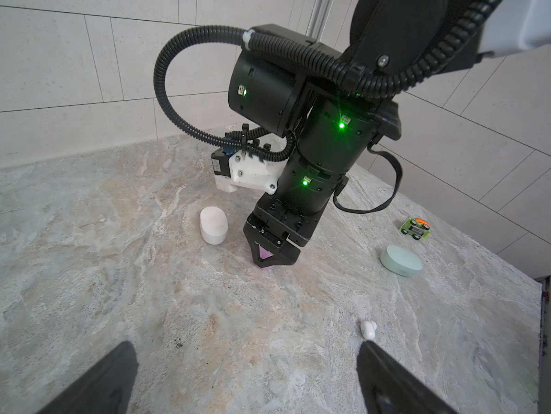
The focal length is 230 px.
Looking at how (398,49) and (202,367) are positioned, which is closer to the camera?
(398,49)

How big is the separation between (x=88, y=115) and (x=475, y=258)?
77.7 centimetres

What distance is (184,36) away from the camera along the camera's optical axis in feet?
0.565

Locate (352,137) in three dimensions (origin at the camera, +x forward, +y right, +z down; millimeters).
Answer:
(206, 63, -54)

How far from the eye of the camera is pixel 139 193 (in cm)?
34.6

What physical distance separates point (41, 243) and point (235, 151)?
0.261 meters

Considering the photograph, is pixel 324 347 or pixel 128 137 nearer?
pixel 324 347

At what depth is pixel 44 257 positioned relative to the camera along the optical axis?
0.238 m

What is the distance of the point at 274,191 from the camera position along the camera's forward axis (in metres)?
0.279

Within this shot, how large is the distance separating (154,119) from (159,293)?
1.307 ft

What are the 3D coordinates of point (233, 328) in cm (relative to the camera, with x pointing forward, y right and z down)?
(25.3, -4.9, 12.9)

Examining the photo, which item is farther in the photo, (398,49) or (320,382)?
(320,382)

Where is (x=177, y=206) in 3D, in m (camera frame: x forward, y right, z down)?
(0.352, -0.158, -0.001)

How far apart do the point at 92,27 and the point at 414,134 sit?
700 mm

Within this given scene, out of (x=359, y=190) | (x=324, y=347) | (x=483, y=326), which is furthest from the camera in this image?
(x=359, y=190)

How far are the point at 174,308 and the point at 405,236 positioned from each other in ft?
1.412

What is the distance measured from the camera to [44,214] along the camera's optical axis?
0.274m

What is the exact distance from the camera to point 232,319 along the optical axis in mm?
259

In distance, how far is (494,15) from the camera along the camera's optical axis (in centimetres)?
15.5

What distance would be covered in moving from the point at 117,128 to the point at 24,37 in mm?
173

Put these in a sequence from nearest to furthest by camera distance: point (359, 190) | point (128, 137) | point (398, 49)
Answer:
point (398, 49), point (128, 137), point (359, 190)

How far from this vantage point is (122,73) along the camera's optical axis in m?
0.409

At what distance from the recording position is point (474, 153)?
567mm
